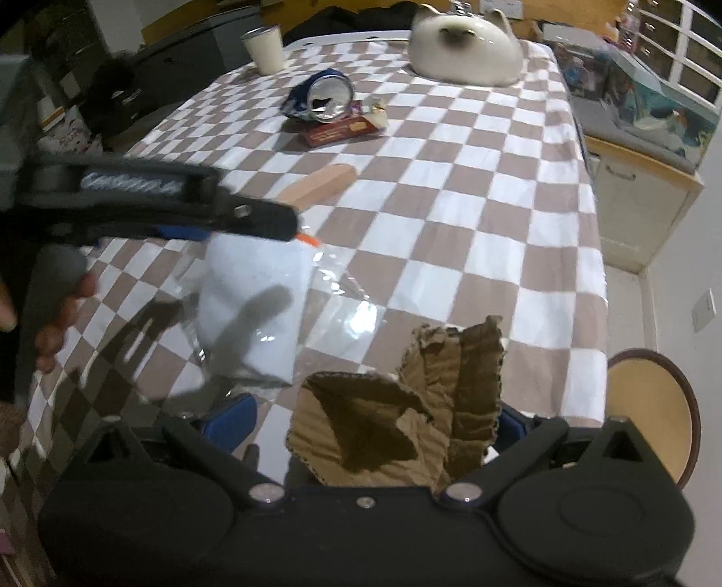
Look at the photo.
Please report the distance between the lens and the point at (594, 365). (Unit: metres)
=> 0.155
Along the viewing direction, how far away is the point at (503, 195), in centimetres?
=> 24.8
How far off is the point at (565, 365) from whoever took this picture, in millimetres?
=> 164
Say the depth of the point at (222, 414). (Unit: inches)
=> 3.9
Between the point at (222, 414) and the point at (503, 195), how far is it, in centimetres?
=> 25.2
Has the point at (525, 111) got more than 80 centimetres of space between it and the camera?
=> no
